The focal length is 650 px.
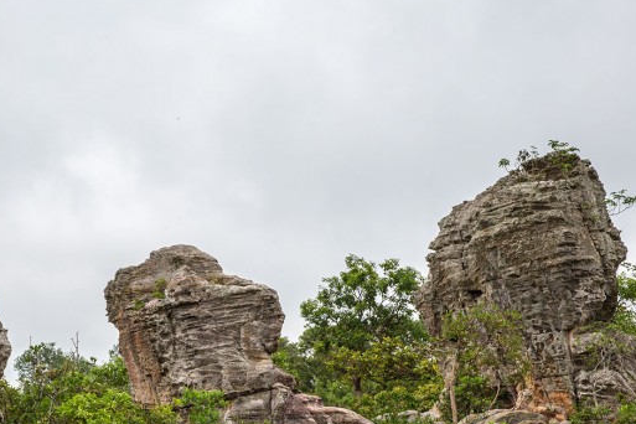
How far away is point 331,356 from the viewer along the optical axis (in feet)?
124

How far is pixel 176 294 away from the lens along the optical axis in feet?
79.7

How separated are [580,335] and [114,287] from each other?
58.3 feet

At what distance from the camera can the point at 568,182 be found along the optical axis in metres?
25.8

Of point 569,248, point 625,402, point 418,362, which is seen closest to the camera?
point 625,402

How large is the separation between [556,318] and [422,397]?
27.6 feet

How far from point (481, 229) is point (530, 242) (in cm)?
195

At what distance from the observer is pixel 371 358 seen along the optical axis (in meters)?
33.0

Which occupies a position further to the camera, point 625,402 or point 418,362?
point 418,362

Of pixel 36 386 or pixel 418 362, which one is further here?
pixel 418 362

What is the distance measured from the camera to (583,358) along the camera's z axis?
23.1 m

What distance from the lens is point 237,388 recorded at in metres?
22.7

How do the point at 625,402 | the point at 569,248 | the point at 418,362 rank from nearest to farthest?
the point at 625,402, the point at 569,248, the point at 418,362

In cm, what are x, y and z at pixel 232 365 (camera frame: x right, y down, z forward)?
(-313, 563, 2323)

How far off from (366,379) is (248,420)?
51.8 ft

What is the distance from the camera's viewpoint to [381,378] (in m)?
35.7

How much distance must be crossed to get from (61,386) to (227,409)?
5879 mm

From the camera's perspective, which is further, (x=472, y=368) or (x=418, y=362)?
(x=418, y=362)

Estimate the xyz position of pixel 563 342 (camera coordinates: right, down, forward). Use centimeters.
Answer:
(829, 460, 2358)

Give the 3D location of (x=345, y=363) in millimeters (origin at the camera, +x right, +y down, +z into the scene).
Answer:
(1391, 8173, 34736)

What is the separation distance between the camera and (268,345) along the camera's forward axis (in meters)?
24.8

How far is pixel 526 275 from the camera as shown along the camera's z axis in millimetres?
24604

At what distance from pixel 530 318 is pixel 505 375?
236cm
